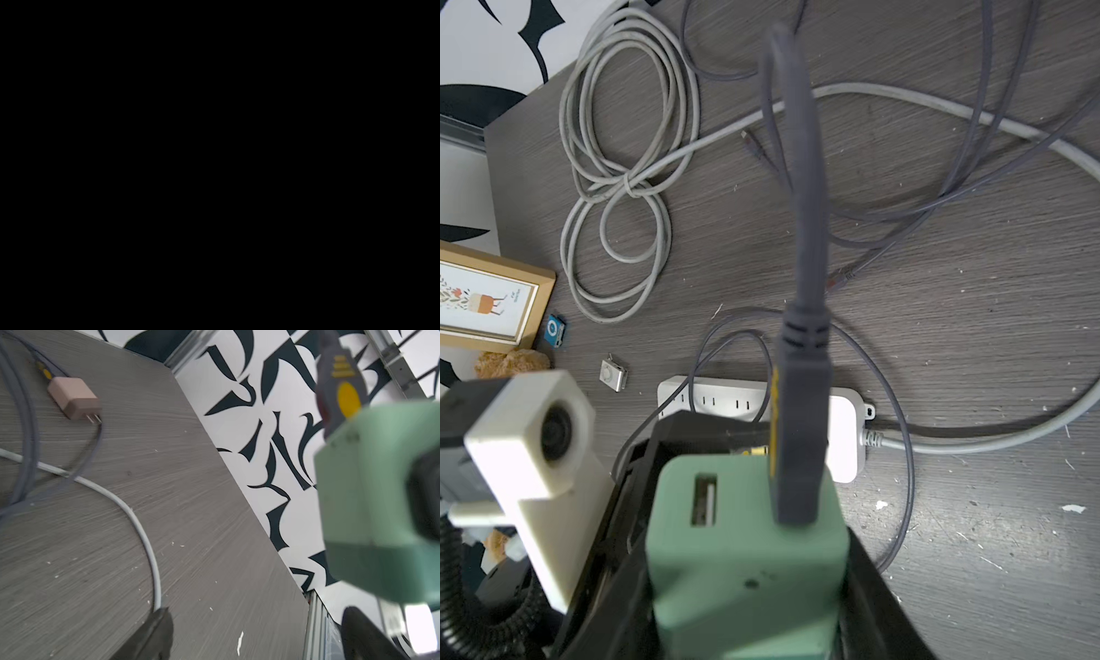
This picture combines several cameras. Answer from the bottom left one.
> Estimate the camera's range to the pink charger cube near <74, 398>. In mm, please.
295 mm
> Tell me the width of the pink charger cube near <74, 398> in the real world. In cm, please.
4.6 cm
